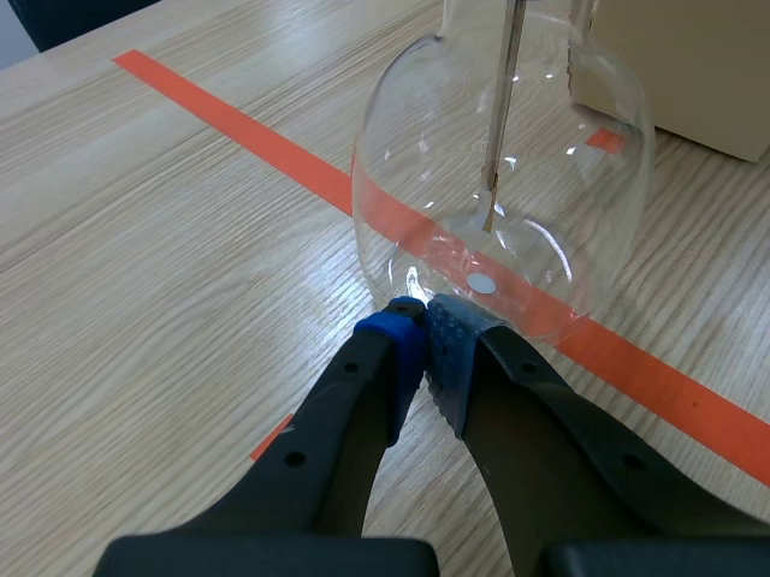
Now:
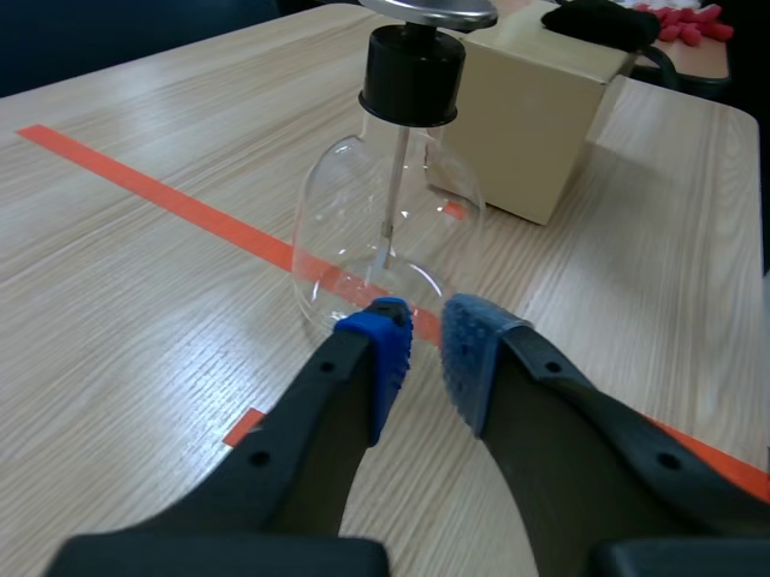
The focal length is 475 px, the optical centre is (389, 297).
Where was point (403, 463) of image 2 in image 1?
[481, 527]
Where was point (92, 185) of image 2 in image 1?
[170, 117]
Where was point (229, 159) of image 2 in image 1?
[320, 78]
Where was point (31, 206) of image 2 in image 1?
[110, 143]
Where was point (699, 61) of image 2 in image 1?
out of view
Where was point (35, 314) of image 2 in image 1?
[89, 270]
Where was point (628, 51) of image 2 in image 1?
out of view
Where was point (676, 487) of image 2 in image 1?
on the gripper
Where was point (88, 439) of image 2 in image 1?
[110, 430]
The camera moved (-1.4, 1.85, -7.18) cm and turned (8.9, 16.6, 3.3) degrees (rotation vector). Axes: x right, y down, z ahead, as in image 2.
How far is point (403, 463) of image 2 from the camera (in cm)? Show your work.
In image 1: (481, 527)
Lens distortion: small
Without the rotation = (481, 527) rotated by (-8.9, -16.6, -3.3) degrees = (360, 619)
Shift in y = 619 - 463 = 156 px
Pixels from centre = 619 - 297 = 322 px
Depth = (focal length × move down - pixels from centre × move ahead) / shift = (475 × 1.85 - 322 × (-7.18)) / 156 = (878.75 - (-2311.96)) / 156 = 3190.71 / 156 = 20.5 cm
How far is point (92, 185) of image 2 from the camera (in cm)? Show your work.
In image 1: (170, 117)
Lens distortion: small
Without the rotation = (170, 117) rotated by (-8.9, -16.6, -3.3) degrees = (-22, 189)
Shift in x = -22 - 92 = -114 px
Pixels from centre = -22 - 389 = -411 px
Depth = (focal length × move right - pixels from centre × move ahead) / shift = (475 × (-1.4) - (-411) × (-7.18)) / (-114) = (-665 - 2950.98) / (-114) = -3615.98 / (-114) = 31.7 cm
